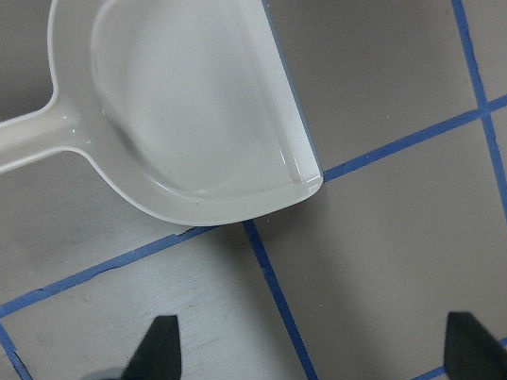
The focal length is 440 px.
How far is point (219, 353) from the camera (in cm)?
41.5
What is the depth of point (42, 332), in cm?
38.8
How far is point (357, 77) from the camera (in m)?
0.380
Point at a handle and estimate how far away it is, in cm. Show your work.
Position in the image: (2, 146)
Edges: (13, 118), (28, 162)
Size in pixels = √((28 − 13)² + (162 − 118)²) = 46 px
Real size ≈ 2.9 cm
Distance = focal length × real size ÷ size in pixels = 440 × 2.9 ÷ 46 = 27.7 cm
